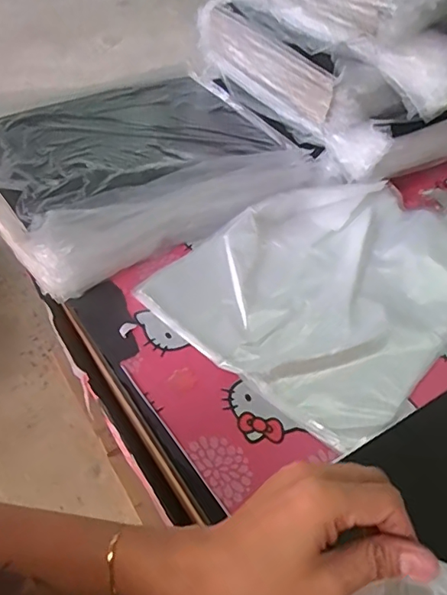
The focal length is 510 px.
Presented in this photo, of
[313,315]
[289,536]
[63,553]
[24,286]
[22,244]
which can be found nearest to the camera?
[289,536]

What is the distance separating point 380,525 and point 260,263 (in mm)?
415

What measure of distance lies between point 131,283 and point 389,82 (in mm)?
420

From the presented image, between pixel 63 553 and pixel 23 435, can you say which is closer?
pixel 63 553

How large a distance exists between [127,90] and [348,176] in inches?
14.22

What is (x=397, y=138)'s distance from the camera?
689 mm

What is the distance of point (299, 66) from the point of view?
2.180 ft

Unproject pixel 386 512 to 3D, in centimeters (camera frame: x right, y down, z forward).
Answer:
(8.6, 11.5, 28.2)

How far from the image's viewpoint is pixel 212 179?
63.2 centimetres

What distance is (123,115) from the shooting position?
722mm

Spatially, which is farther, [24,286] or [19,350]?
[24,286]

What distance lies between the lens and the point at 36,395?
4.846 ft

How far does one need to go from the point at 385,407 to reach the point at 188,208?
0.318 metres

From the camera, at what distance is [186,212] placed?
0.630 m

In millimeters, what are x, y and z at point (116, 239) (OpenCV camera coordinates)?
(-121, -66, 573)

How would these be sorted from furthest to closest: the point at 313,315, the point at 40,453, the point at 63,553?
1. the point at 40,453
2. the point at 313,315
3. the point at 63,553

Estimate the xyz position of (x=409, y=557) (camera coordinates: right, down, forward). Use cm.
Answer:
(9.7, 13.7, 28.0)

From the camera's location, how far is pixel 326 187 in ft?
2.394

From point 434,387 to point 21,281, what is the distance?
1.494 m

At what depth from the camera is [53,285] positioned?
551 millimetres

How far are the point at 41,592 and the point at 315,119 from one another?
1.999 feet

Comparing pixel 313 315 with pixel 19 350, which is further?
pixel 19 350

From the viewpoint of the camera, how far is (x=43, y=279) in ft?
1.821
